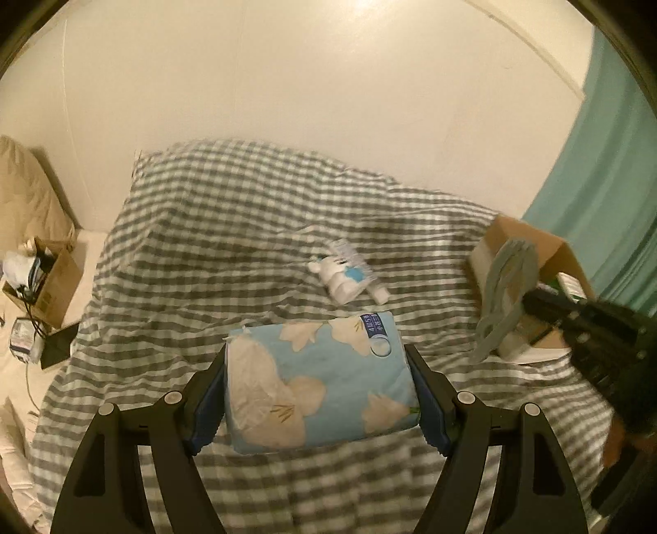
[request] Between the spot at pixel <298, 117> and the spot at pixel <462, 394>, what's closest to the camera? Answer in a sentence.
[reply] For the spot at pixel <298, 117> versus the spot at pixel <462, 394>, closer to the camera is the spot at pixel <462, 394>.
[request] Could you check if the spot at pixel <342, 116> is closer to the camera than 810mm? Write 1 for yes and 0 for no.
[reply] 1
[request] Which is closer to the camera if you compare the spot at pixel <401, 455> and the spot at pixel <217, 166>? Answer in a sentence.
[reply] Comparing the spot at pixel <401, 455> and the spot at pixel <217, 166>, the smaller distance from the camera belongs to the spot at pixel <401, 455>.
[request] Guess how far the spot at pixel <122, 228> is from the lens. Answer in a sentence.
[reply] The depth of the spot at pixel <122, 228> is 247mm.
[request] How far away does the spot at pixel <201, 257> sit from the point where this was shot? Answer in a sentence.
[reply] Measured from the camera, the spot at pixel <201, 257> is 274mm away.
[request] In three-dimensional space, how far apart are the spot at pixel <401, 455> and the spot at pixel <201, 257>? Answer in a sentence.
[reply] Going straight from the spot at pixel <401, 455> to the spot at pixel <201, 257> covers 283mm.
